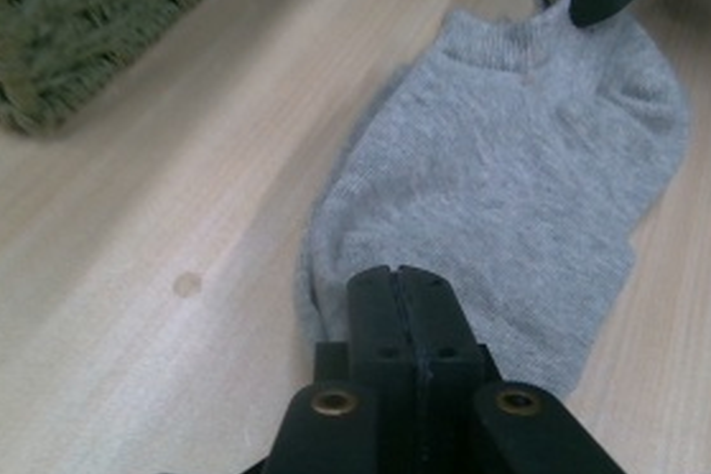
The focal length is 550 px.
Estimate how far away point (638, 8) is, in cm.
22.4
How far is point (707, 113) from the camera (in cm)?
19.9
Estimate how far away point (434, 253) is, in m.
0.131
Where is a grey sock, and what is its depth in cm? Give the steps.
Pixel: (508, 166)
Edges: (361, 125), (631, 253)
Size in the image = sqrt((631 - 361)^2 + (253 - 125)^2) = 299 px
Real size: about 8.4 cm
Distance from the camera = focal length * real size / size in the image = 550 * 8.4 / 299 = 15.5 cm
